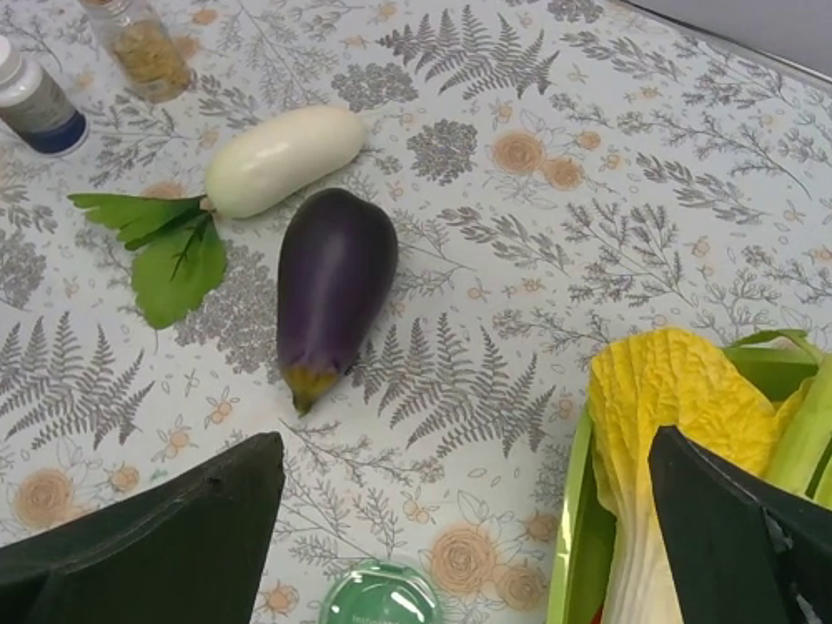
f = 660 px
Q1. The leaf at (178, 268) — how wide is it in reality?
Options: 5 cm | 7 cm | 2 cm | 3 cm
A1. 7 cm

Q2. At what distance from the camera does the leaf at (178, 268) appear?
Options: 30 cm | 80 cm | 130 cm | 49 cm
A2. 49 cm

